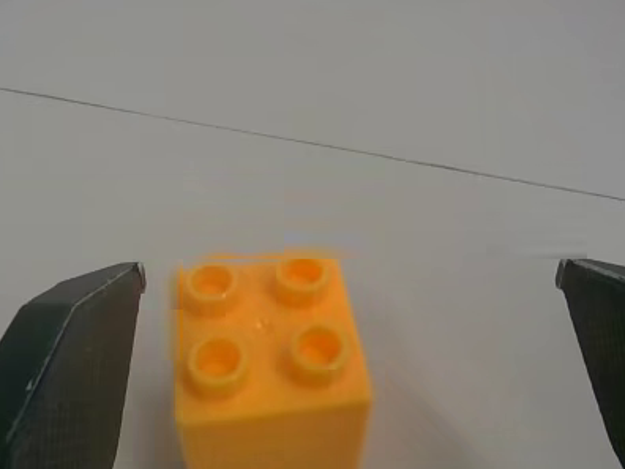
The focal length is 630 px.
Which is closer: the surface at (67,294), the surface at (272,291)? surface at (67,294)
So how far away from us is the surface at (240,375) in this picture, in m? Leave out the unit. 0.103
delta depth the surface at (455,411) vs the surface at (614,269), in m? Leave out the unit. 0.048
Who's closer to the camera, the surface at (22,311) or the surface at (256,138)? surface at (22,311)
